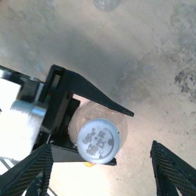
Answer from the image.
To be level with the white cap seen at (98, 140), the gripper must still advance 1 centimeter.
